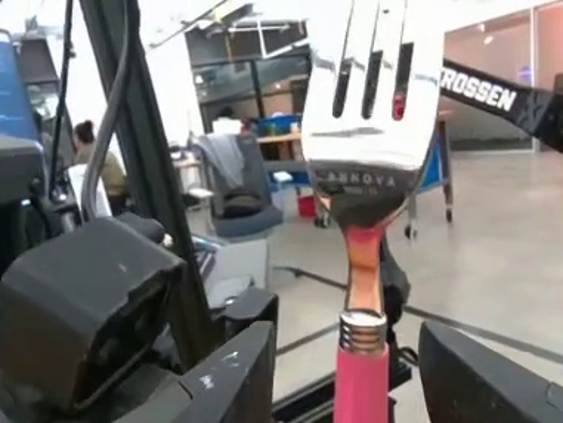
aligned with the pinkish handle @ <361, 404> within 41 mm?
yes
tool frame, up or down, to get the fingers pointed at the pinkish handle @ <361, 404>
down
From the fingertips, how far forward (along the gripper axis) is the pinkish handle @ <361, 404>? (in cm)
around 0.9 cm
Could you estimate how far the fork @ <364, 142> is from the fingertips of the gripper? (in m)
around 0.047 m
